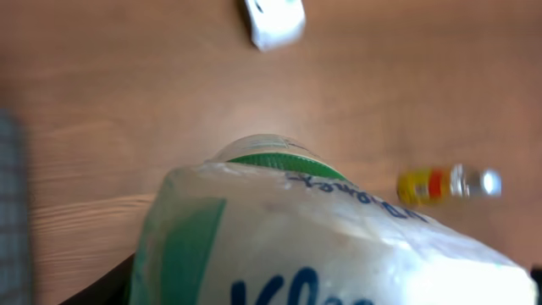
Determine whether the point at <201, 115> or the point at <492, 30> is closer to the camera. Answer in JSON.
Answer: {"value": "point at <201, 115>"}
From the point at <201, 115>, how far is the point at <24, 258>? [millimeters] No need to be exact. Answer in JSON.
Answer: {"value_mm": 314}
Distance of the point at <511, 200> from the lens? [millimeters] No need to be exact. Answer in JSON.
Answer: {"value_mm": 554}
